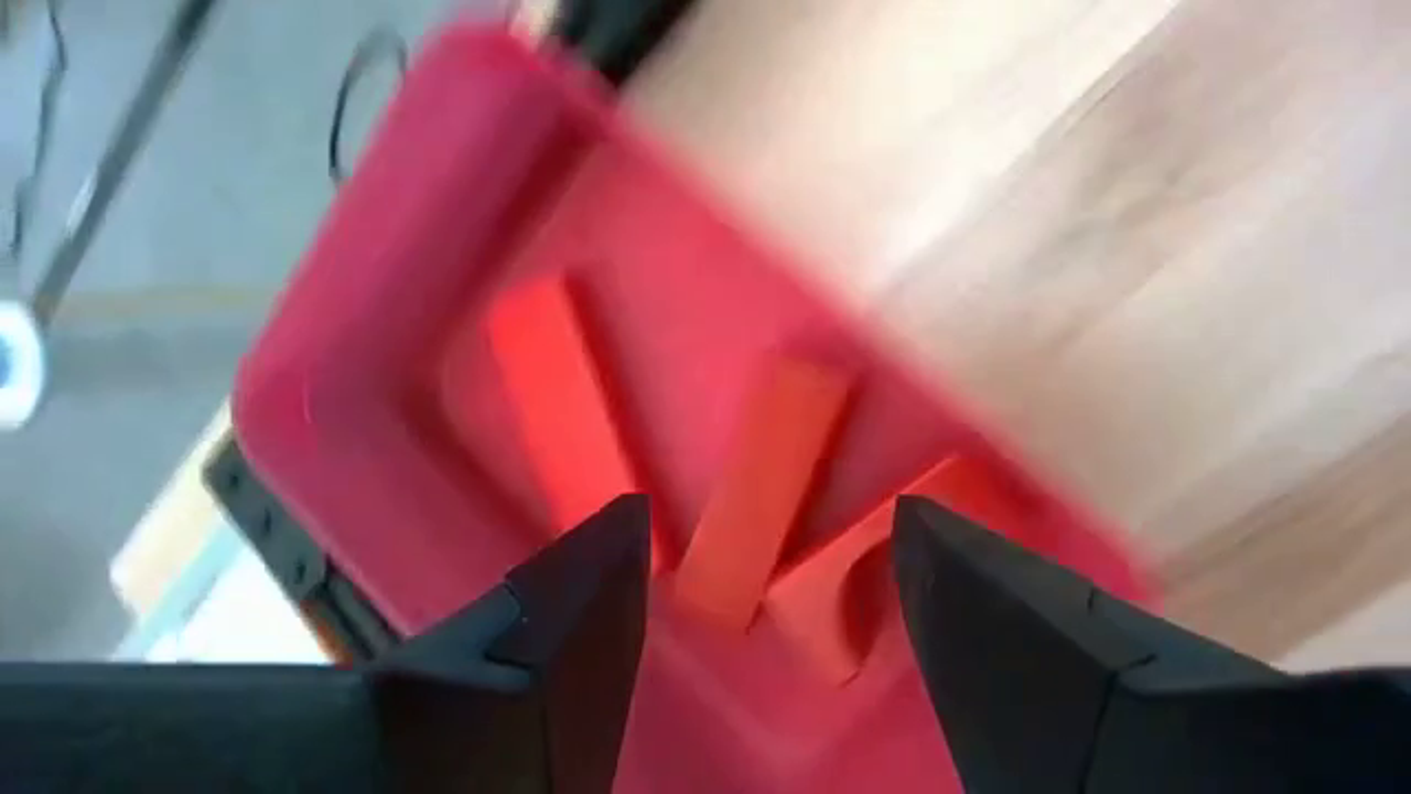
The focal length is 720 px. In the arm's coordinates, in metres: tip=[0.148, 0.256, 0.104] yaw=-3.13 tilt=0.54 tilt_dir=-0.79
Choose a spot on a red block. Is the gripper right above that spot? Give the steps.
Red block: at (777, 455)
Spot straight below the gripper: (880, 482)
Gap right in the picture ≈ -0.026 m
Gap up in the picture ≈ 0.007 m
Picture right, in the arm's axes = (cos(yaw), sin(yaw)) = (cos(-3.13), sin(-3.13)) = (-1.000, -0.012)
Picture up, in the arm's axes = (-sin(yaw), cos(yaw)) = (0.012, -1.000)
Move = gap right × picture right + gap up × picture up = -0.026 × (-1.000, -0.012) + 0.007 × (0.012, -1.000) = (0.026, -0.007) m
Goal = tip + move = (0.148, 0.256) + (0.026, -0.007) = (0.174, 0.249) m
Distance to move = √(0.026² + (-0.007)²) = 0.027 m
Lined up (within 0.02 m)? 0.027 ≥ 0.02, so no
